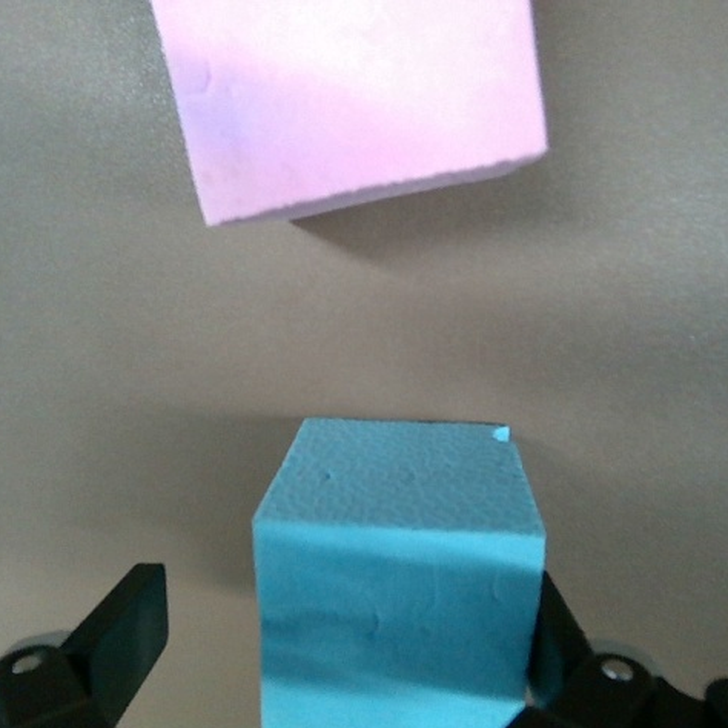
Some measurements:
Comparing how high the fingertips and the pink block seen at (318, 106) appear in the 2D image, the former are lower.
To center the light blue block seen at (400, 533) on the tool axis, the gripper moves 14 millimetres right and 35 millimetres up.
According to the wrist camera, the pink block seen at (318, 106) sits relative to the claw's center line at 111 millimetres up.
